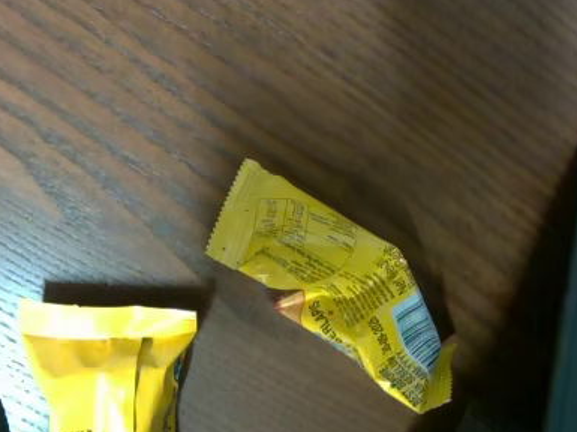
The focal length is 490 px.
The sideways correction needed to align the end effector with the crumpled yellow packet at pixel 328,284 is 3.7 centimetres right.
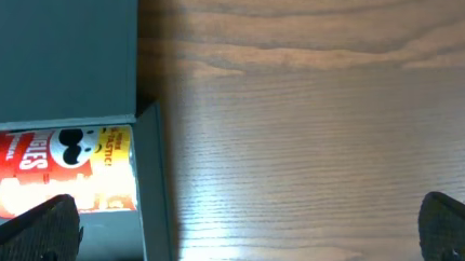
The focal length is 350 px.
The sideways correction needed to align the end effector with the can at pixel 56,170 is 12.3 centimetres left.
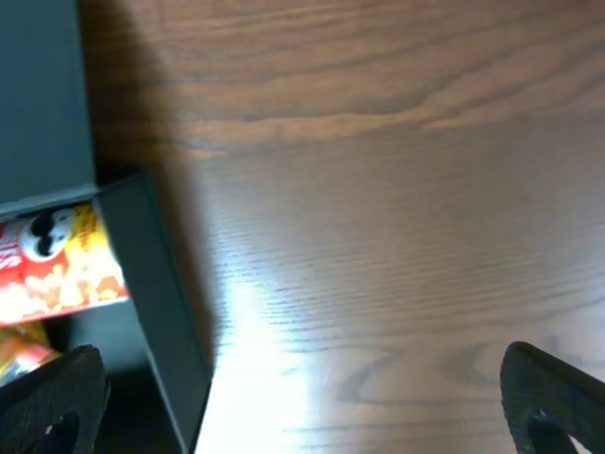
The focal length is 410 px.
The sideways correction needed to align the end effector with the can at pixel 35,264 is 15.2 centimetres left.
